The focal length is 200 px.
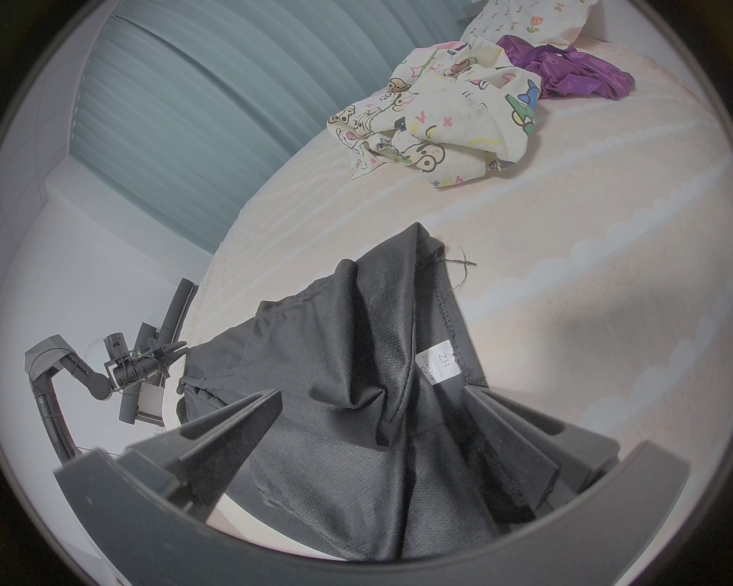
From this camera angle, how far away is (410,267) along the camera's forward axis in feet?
0.362

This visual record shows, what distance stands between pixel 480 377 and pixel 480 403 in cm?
1.8

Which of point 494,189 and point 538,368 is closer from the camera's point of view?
point 538,368

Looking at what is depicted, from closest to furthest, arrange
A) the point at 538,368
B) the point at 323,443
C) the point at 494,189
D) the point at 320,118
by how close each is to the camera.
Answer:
1. the point at 538,368
2. the point at 323,443
3. the point at 494,189
4. the point at 320,118

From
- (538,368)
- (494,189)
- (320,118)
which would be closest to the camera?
(538,368)

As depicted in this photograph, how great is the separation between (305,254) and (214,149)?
1.748 meters

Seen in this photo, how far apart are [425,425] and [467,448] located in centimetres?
2.3

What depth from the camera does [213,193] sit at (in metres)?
1.410

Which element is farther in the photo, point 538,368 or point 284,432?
point 284,432

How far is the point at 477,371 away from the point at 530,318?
0.038 meters

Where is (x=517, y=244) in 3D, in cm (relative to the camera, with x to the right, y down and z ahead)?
(9.1, -2.9, 9.9)

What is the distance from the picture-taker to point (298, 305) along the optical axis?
172 millimetres

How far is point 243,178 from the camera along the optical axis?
1.348 meters

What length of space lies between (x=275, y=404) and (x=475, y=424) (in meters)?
0.095

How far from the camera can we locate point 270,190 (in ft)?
2.455

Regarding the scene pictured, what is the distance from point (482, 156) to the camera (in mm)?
116

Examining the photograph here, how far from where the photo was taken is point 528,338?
0.259 feet

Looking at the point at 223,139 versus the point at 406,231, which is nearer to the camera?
the point at 406,231

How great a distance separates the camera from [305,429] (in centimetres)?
11.1

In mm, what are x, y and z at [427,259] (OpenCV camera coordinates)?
(41, -22, 128)

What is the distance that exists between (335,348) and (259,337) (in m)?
0.126

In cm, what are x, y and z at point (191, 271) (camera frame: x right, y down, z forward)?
(-200.4, -25.5, 181.5)

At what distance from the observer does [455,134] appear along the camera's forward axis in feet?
0.349
